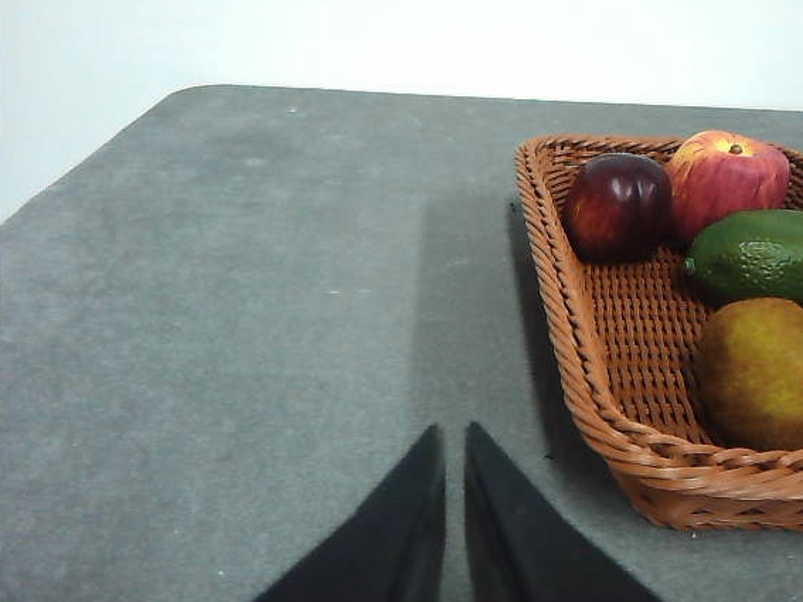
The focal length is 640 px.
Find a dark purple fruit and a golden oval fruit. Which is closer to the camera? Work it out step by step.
Dark purple fruit: at (616, 206), depth ≈ 36.3 cm
Golden oval fruit: at (778, 374), depth ≈ 25.3 cm
Compare the depths: 25.3 < 36.3
Closer to the camera: golden oval fruit
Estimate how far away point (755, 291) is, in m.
0.330
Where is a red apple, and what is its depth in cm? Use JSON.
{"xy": [725, 179], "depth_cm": 36.5}
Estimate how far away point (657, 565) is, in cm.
23.2
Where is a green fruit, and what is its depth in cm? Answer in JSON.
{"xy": [768, 254], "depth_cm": 32.6}
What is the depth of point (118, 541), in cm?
23.0
